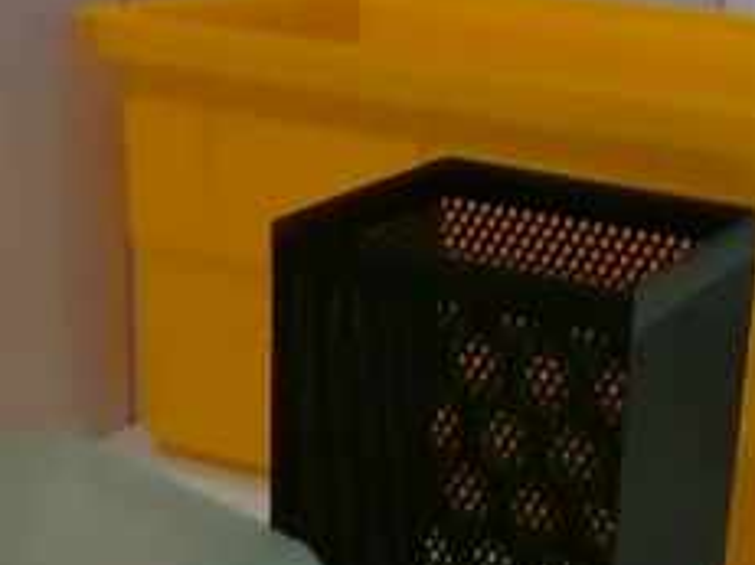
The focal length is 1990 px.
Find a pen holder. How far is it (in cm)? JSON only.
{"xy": [508, 347], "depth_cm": 34.7}
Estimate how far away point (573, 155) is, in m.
0.455
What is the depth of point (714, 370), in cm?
38.3
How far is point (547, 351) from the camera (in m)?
0.344
